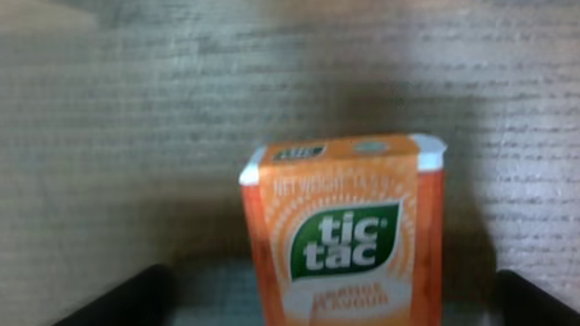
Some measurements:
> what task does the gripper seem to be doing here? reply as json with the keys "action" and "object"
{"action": "reaching to pick up", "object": "tic tac box"}
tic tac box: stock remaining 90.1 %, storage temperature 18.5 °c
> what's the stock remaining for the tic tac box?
90.1 % remaining
> How far does the camera sit from the box at column 352, row 245 (millimetres)?
74 mm
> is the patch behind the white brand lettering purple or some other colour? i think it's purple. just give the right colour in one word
green
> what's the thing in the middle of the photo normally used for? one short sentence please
it holds small mints that you shake out and eat.
